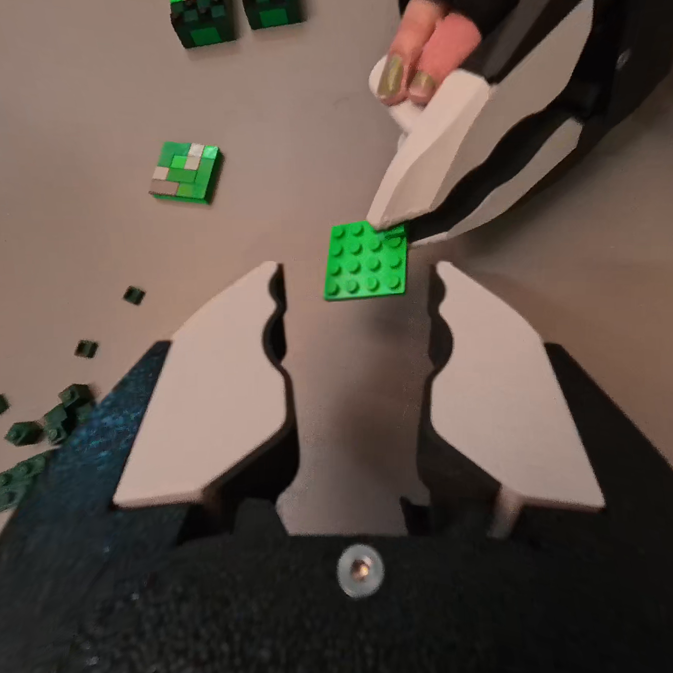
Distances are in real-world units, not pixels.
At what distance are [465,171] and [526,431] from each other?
0.298ft

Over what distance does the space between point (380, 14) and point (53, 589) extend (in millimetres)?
288

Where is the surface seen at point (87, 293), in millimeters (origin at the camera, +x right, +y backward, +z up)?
(-129, -214, 24)

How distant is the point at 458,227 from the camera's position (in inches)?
5.67

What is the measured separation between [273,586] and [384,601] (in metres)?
0.013

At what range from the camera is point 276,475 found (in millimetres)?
76

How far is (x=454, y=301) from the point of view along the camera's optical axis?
104 millimetres

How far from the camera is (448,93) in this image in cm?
11.4

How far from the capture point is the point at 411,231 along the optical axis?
14.5 cm

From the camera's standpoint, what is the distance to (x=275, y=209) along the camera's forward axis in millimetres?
209

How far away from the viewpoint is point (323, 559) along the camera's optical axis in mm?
54

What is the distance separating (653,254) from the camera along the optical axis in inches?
7.17

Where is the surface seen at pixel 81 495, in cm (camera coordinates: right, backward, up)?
(-3.9, -6.6, -2.4)

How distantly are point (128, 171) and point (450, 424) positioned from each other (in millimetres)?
231

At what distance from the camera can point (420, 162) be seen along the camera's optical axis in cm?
12.0

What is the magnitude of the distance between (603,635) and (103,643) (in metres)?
0.055

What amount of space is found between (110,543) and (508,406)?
0.068 m

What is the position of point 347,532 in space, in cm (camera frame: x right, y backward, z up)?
(0.6, -18.2, -8.3)
